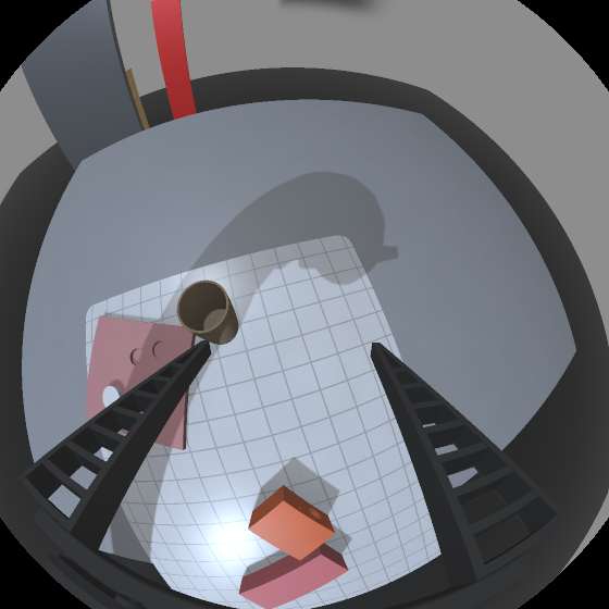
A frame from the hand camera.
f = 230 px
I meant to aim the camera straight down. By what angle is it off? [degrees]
22
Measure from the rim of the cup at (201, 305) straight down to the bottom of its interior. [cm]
5.9
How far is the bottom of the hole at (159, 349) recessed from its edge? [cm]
0.4
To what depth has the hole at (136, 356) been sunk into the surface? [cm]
0.5
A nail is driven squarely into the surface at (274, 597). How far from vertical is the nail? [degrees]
0
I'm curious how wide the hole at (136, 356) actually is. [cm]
1.9
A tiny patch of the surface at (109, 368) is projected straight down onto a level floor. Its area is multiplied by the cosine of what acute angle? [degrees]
0
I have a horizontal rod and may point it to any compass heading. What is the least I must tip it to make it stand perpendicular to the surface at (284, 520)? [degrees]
90
